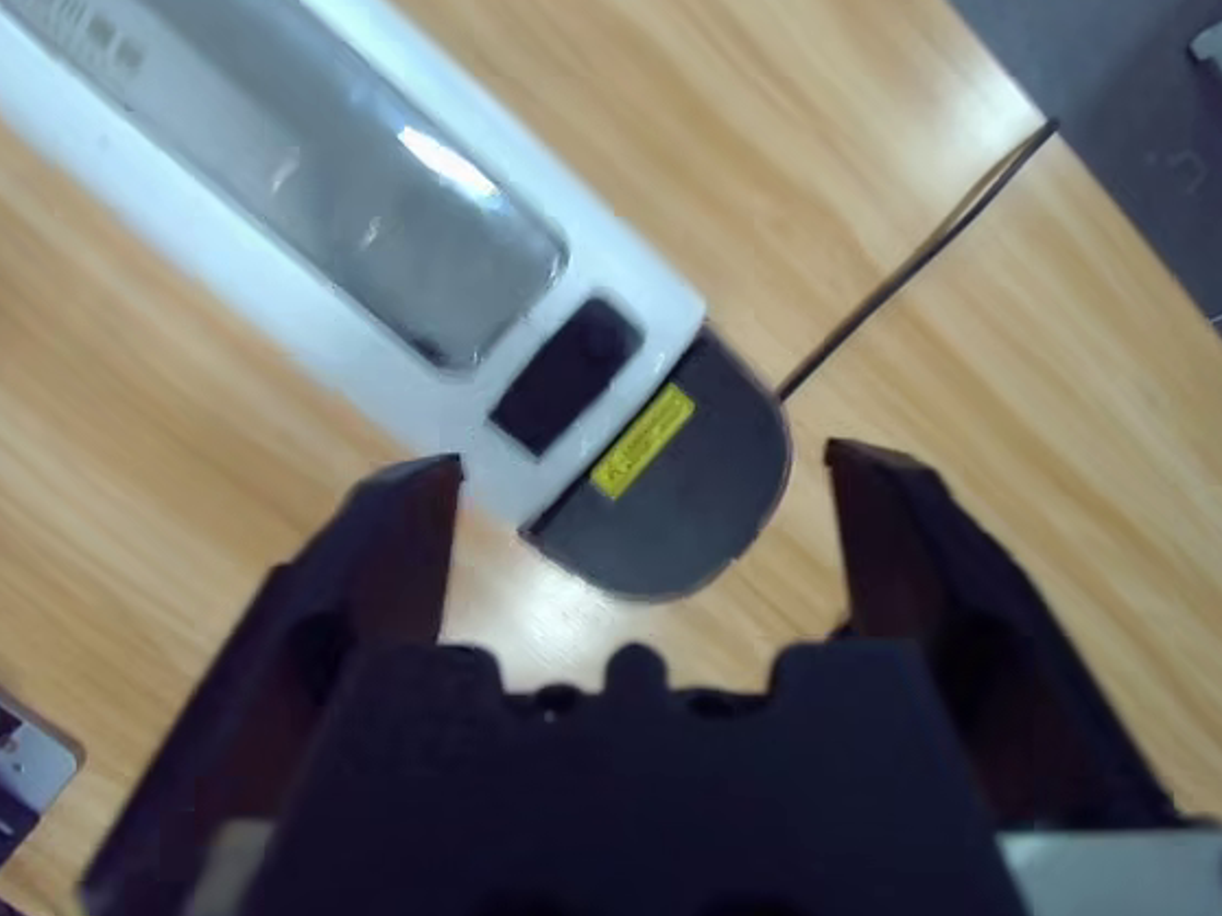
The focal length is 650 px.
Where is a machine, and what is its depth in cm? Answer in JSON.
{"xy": [309, 224], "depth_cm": 16.6}
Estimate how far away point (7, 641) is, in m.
0.35
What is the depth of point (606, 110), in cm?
38.4
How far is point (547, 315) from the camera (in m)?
0.17
